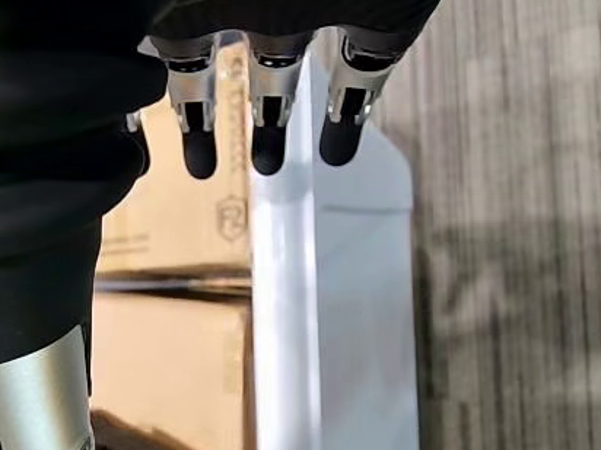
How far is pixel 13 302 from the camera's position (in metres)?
0.060

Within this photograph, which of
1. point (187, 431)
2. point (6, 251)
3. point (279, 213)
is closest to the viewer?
point (6, 251)

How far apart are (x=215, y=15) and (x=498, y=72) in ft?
1.930

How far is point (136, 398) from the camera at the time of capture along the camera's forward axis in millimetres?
381

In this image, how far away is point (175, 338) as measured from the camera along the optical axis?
355 millimetres

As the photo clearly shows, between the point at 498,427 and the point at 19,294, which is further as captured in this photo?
the point at 498,427

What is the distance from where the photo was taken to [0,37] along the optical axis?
0.043 meters

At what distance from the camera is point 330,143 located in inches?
6.42

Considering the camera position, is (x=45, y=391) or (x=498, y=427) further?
(x=498, y=427)

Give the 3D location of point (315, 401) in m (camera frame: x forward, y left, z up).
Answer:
(0.228, -0.007, -0.088)

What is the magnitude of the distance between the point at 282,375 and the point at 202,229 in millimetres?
108

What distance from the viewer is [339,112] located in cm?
15.2

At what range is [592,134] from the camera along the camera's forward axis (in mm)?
559

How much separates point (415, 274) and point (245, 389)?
1.209 ft

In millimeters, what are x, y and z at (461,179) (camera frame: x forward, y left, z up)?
(610, -201, 56)

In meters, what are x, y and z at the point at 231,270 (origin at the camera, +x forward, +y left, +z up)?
(0.283, 0.044, -0.029)

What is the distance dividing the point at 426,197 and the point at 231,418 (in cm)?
40.9

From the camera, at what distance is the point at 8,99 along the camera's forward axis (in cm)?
4.5

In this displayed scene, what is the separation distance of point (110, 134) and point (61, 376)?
1.62 inches

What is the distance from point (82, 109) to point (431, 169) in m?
0.607

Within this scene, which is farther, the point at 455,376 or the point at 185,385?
the point at 455,376

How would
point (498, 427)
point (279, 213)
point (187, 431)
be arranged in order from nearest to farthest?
1. point (279, 213)
2. point (187, 431)
3. point (498, 427)

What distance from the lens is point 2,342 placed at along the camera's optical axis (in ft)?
0.202
